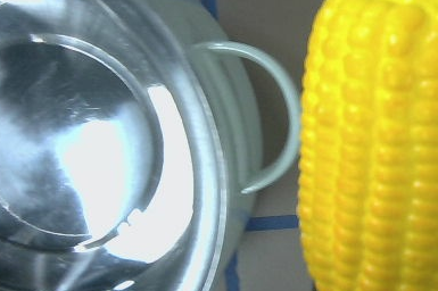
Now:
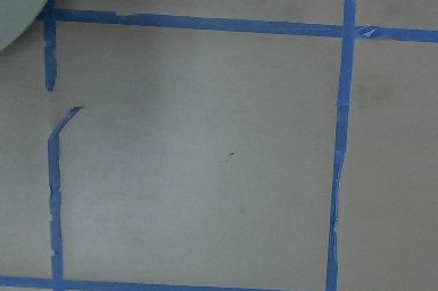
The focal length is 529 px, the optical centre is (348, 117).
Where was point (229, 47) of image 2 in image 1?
hidden
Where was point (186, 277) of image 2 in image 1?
out of view
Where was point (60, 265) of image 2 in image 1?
out of view
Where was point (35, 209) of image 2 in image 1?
out of view
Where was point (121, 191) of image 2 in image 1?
out of view
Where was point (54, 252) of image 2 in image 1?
out of view
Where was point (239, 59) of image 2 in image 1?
out of view
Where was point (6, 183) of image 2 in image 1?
out of view
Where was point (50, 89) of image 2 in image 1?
out of view
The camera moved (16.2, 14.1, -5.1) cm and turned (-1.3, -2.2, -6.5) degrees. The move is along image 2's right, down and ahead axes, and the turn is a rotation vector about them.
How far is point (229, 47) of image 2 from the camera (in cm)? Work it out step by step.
In image 1: hidden, so can't triangulate
Depth by eye: about 43.2 cm
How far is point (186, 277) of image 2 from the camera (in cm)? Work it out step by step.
In image 1: out of view, so can't triangulate
Depth by eye: about 46.7 cm
